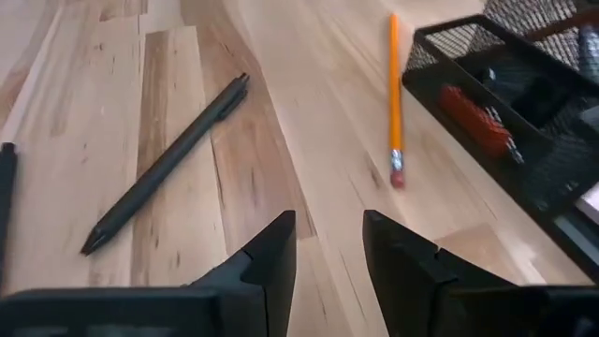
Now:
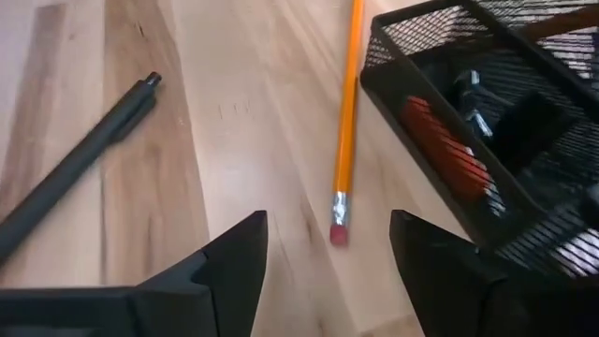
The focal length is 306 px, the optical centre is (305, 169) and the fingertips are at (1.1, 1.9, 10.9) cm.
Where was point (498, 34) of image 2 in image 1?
[507, 41]
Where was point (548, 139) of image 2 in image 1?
[550, 112]
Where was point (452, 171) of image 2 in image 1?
[477, 131]
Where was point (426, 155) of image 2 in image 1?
[458, 126]
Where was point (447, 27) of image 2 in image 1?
[468, 41]
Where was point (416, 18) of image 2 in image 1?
[443, 31]
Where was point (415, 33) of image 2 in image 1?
[442, 43]
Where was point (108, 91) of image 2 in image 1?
[207, 87]
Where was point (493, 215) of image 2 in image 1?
[515, 162]
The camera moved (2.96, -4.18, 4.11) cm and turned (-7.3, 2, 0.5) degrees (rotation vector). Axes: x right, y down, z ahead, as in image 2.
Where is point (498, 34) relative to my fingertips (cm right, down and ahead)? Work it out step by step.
Match in image 1: (507, 41)
Lens distortion: small
With the camera's turn undone = (507, 41) rotated by (7.3, -2, -0.5) degrees = (503, -6)
Disparity in y = -6 − 34 = -40 px
Pixels from centre = -6 − 169 = -175 px
Depth = (focal length × move down − pixels from centre × move ahead) ÷ disparity = (306 × (-4.18) − (-175) × 4.11) ÷ (-40) = (-1279.08 − (-719.25)) ÷ (-40) = -559.83 ÷ (-40) = 14.0 cm
Right of the camera = (x − centre x) × depth ÷ focal length = (498 − 305) × 14.0 ÷ 306 = 8.8 cm
Down from the camera = (y − centre y) × depth ÷ focal length = (34 − 169) × 14.0 ÷ 306 = -6.2 cm
From the fingertips = (right, down, depth) − fingertips = (8.8, -6.2, 14.0) − (1.1, 1.9, 10.9) = (7.7, -8.1, 3.1) cm
Would the fingertips close on that exact spot? no
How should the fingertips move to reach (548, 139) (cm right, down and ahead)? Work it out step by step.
Match in image 1: (550, 112)
Lens distortion: small
With the camera's turn undone = (550, 112) rotated by (7.3, -2, -0.5) degrees = (540, 70)
Disparity in y = 70 − 139 = -69 px
Pixels from centre = 70 − 169 = -99 px
Depth = (focal length × move down − pixels from centre × move ahead) ÷ disparity = (306 × (-4.18) − (-99) × 4.11) ÷ (-69) = (-1279.08 − (-406.89)) ÷ (-69) = -872.19 ÷ (-69) = 12.6 cm
Right of the camera = (x − centre x) × depth ÷ focal length = (548 − 305) × 12.6 ÷ 306 = 10.0 cm
Down from the camera = (y − centre y) × depth ÷ focal length = (139 − 169) × 12.6 ÷ 306 = -1.2 cm
From the fingertips = (right, down, depth) − fingertips = (10.0, -1.2, 12.6) − (1.1, 1.9, 10.9) = (8.9, -3.1, 1.7) cm
Would the fingertips close on that exact spot? no
